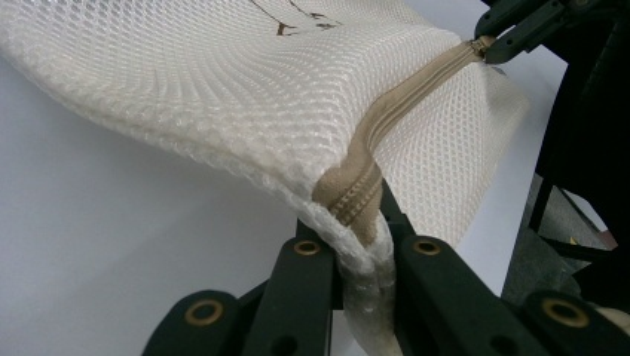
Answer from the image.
Relative to the surface at [14, 258], how far back does the surface at [470, 186] sit? Report lengths in inches. Reply in plain English.
Answer: Roughly 2.6 inches.
Find the distance between the zipper tape at [355, 196] and the camera. Report lengths in inches. Reply in plain English.
Answer: Approximately 3.0 inches.
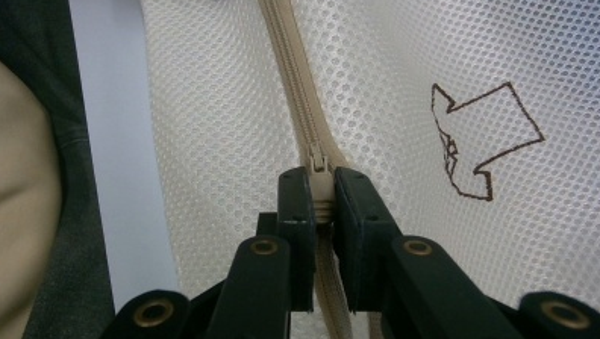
Find the distance between the brown outline drawing at [478, 136] and the camera. Report lengths in inches. Reply in plain English.
Answer: Approximately 6.6 inches.
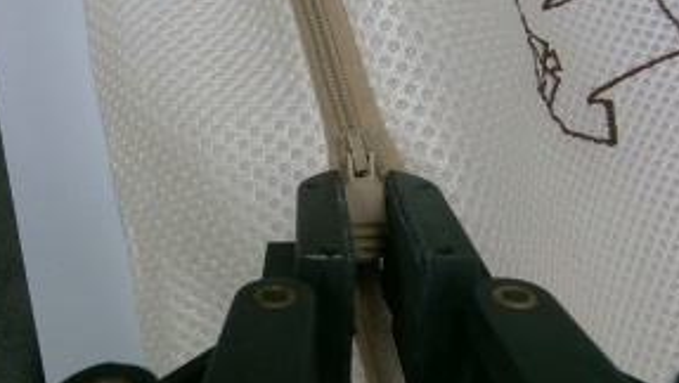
Find the distance between the slider at [358, 159] and the camera. Report lengths in inches. Reply in plain English.
Answer: Approximately 3.8 inches.
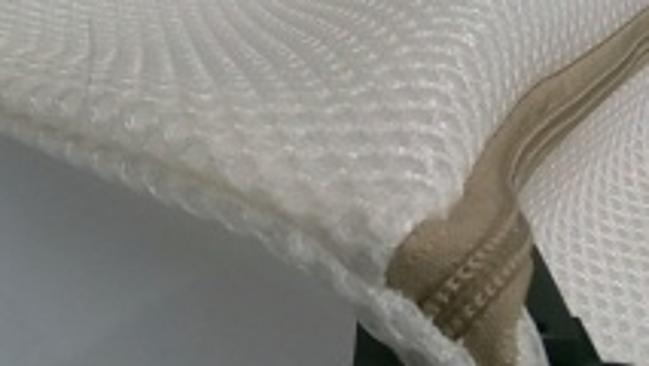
Find the distance between the surface at [59, 330] and the camera. Report lengths in inches. Reply in plain English.
Answer: Approximately 5.0 inches.
